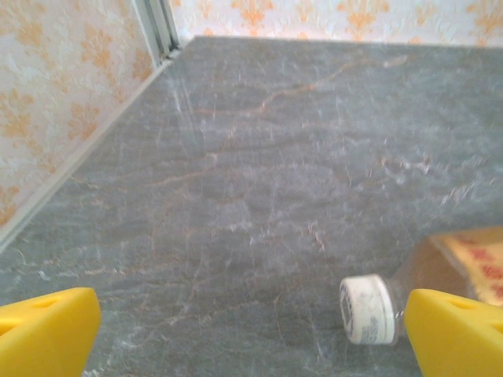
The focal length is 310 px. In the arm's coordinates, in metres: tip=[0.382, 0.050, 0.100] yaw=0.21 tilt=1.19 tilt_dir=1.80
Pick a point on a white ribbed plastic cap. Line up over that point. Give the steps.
White ribbed plastic cap: at (365, 298)
Going straight down, the gripper lands at: (263, 372)
Gap right in the picture ≈ 0.048 m
Gap up in the picture ≈ 0.018 m
Picture right, in the arm's axes = (cos(yaw), sin(yaw)) = (cos(0.21), sin(0.21)) = (0.978, 0.208)
Picture up, in the arm's axes = (-sin(yaw), cos(yaw)) = (-0.208, 0.978)
Move = gap right · picture right + gap up · picture up = 0.048 · (0.978, 0.208) + 0.018 · (-0.208, 0.978) = (0.043, 0.028) m
Goal = tip + move = (0.382, 0.050) + (0.043, 0.028) = (0.425, 0.078) m
Length of the move = √(0.043² + 0.028²) = 0.051 m
Lined up before moving (within 0.02 m)? 0.051 ≥ 0.02, so no
